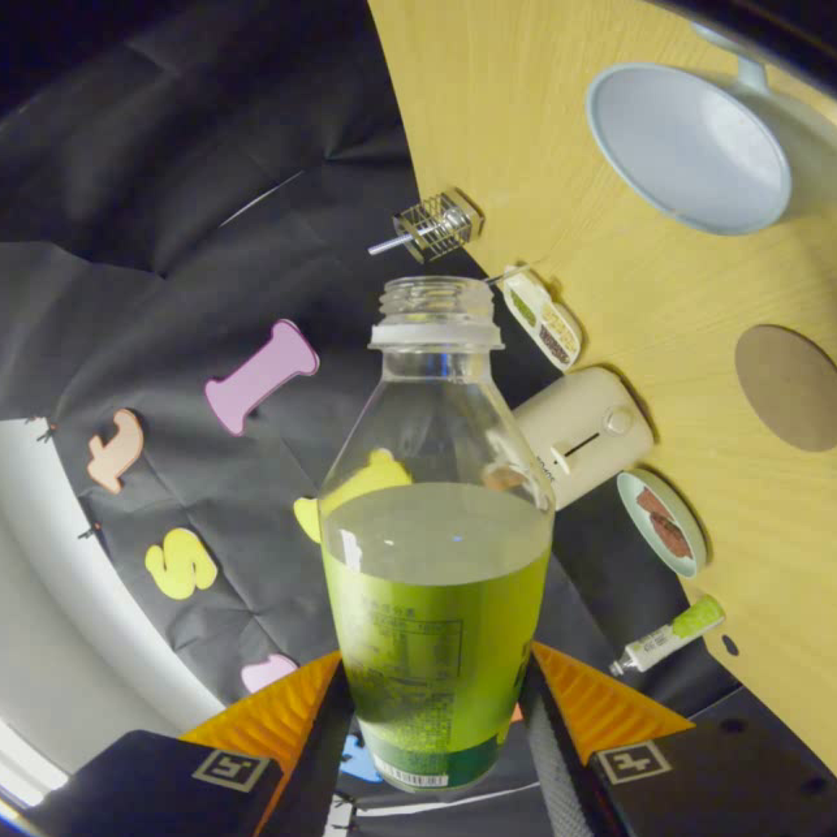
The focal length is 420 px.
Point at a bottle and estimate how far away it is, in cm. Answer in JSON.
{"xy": [434, 505], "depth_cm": 9.2}
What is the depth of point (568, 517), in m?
0.785
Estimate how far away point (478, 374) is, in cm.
10.0
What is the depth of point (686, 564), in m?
0.592
